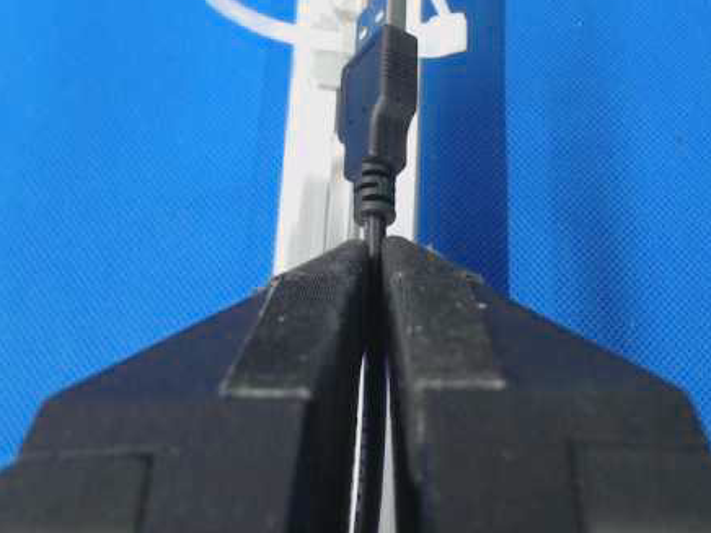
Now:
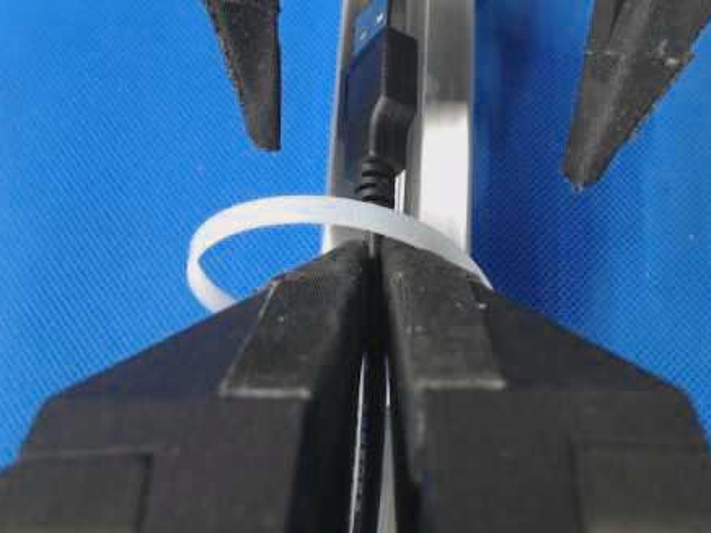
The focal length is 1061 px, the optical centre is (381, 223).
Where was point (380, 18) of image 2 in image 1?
moved
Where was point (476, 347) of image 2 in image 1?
on the gripper
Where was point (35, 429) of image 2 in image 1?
on the gripper
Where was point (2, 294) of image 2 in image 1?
[29, 40]
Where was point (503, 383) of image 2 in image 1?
on the gripper
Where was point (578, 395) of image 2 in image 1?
on the gripper
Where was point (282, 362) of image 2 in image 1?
on the gripper
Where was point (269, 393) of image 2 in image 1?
on the gripper
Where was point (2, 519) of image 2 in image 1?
on the gripper
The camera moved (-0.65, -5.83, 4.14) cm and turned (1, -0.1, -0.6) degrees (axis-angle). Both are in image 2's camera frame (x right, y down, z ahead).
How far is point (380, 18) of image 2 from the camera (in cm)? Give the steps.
Same point in image 1: it moved, so can't triangulate
Depth by eye ≈ 16.4 cm
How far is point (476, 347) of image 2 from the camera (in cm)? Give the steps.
Same point in image 1: it moves with the camera, so can't triangulate
Depth by eye ≈ 10.8 cm
